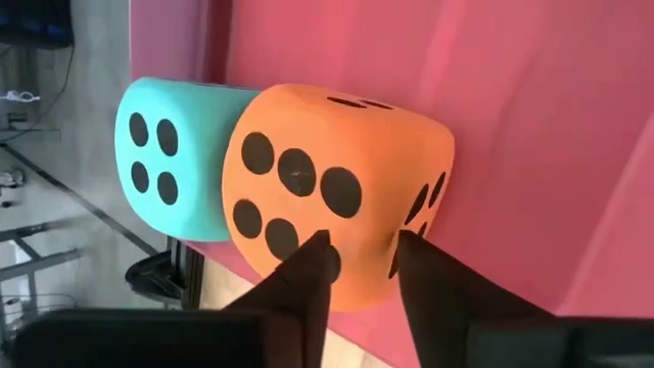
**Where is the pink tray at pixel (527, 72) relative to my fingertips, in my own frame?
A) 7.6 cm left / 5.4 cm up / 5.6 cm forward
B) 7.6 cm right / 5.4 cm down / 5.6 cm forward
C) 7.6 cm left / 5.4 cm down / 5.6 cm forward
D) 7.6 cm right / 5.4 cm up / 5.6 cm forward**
D)

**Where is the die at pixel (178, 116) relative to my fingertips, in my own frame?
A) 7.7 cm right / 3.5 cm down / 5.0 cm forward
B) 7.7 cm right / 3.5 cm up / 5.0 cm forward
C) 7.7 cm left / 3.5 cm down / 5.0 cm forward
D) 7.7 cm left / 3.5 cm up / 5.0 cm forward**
D)

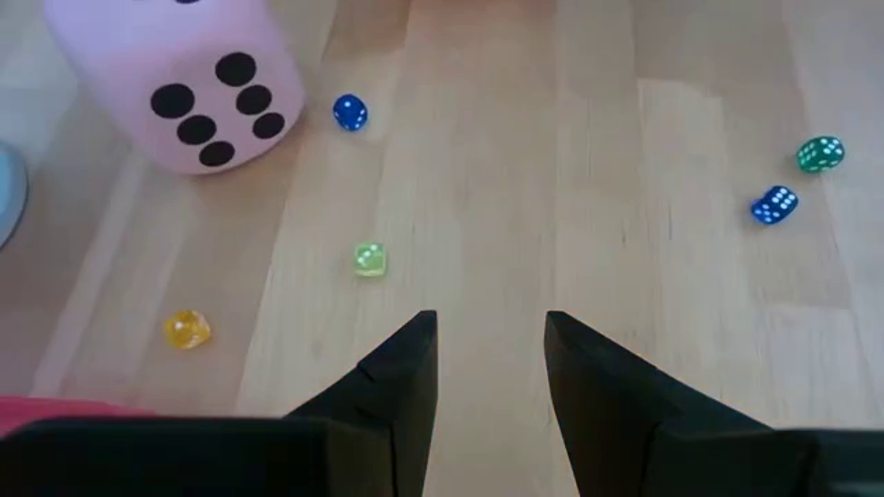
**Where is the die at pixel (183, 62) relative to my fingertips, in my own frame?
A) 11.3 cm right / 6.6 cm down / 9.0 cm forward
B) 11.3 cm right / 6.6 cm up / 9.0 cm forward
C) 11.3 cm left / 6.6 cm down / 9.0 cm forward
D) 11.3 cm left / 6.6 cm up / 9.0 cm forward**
D)

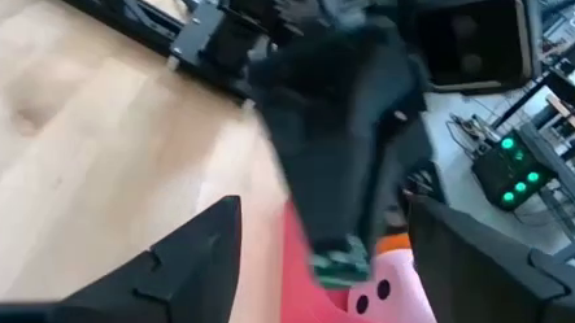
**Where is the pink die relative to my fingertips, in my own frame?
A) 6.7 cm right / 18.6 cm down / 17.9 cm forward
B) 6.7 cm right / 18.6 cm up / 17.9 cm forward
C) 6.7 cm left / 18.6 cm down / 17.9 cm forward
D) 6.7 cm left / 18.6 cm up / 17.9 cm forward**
A)

